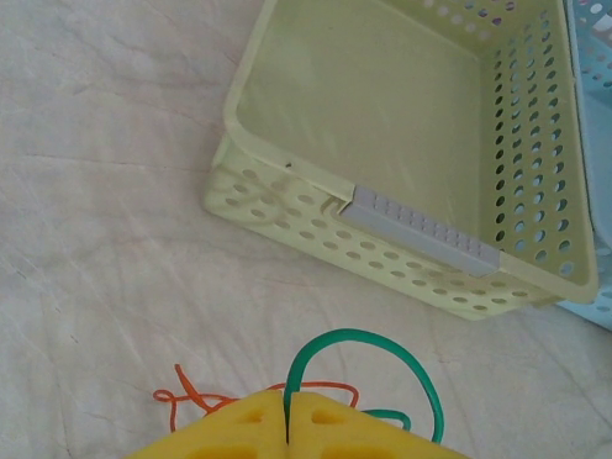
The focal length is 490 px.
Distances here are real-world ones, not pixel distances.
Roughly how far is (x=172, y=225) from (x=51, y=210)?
0.06 meters

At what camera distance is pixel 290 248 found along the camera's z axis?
0.28 meters

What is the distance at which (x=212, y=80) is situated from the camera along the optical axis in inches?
12.33

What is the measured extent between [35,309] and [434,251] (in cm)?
18.4

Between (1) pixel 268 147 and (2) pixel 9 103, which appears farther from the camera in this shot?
(2) pixel 9 103

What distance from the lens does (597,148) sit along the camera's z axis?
0.47 m

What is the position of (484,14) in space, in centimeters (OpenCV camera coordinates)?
(15.3, -18.5, 42.2)

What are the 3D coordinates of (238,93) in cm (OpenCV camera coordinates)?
(-2.9, -5.8, 20.8)

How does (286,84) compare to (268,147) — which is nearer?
(268,147)

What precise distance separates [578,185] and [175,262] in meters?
0.23

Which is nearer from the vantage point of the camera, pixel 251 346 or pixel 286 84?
pixel 251 346

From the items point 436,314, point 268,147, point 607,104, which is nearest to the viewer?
point 268,147

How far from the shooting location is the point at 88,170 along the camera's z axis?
251 mm

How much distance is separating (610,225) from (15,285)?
45.1 cm

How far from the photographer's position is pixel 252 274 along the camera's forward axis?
266mm

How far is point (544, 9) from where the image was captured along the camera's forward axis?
0.40 meters

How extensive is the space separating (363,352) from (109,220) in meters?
0.15

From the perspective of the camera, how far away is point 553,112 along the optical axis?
0.34 meters

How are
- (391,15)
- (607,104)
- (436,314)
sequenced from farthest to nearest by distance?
(607,104), (391,15), (436,314)

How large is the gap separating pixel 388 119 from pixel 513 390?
0.20 meters

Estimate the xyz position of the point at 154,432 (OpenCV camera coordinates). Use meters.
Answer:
(-0.068, 0.091, 0.211)

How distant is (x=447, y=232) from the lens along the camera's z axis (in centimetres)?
22.3

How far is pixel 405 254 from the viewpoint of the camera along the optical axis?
0.25m
